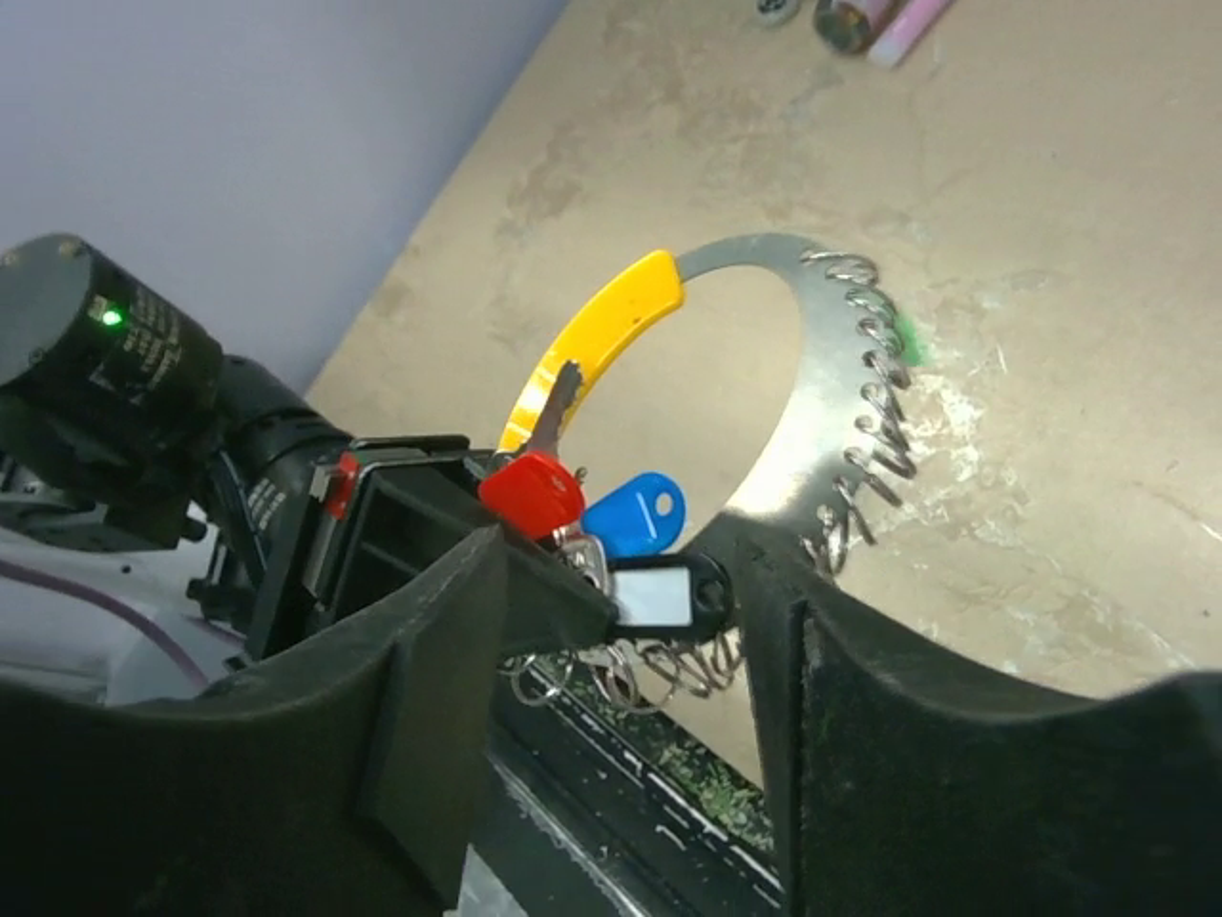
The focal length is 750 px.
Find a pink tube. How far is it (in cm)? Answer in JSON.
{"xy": [902, 37], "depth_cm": 53.9}
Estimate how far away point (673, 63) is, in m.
0.668
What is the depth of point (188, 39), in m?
0.595
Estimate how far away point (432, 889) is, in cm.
10.1
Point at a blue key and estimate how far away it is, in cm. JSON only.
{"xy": [638, 520], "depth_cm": 20.3}
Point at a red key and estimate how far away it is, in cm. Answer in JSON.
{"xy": [537, 495], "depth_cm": 20.5}
